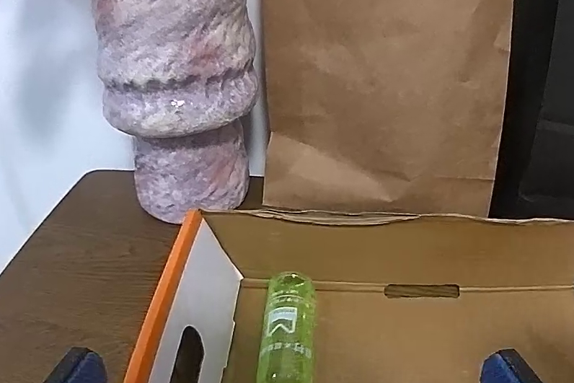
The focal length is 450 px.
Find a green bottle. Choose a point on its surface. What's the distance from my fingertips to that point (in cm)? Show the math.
Where the fingertips would meet: pixel (290, 336), depth ≈ 13.1 cm
Green bottle: pixel (288, 318), depth ≈ 25.8 cm
Ahead = object depth - fingertip depth = 25.8 - 13.1 = 12.7 cm
Right of the fingertips ≈ -0.1 cm
Down from the fingertips ≈ 2.3 cm
Distance = √(ahead² + right² + down²) = √(12.7² + (-0.1)² + 2.3²) = 12.9 cm
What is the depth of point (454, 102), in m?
0.323
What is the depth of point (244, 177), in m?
0.396
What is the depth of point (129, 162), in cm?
48.2
